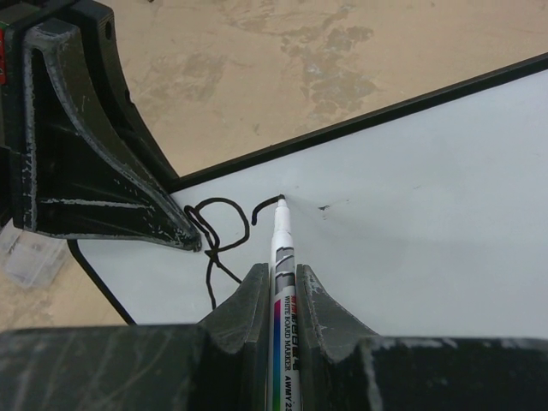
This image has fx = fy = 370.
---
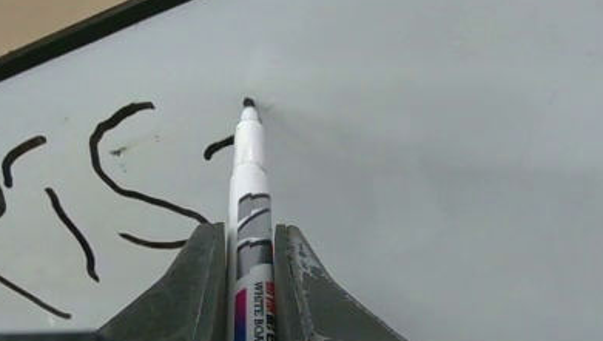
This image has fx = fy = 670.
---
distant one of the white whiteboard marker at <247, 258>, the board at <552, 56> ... the board
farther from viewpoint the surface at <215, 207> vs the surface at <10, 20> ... the surface at <10, 20>
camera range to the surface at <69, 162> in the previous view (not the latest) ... 17 cm
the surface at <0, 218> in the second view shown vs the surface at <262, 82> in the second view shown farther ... the surface at <0, 218> in the second view shown
